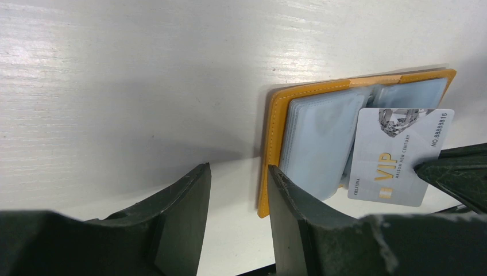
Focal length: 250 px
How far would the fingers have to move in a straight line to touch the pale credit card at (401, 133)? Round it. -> about 0.11 meters
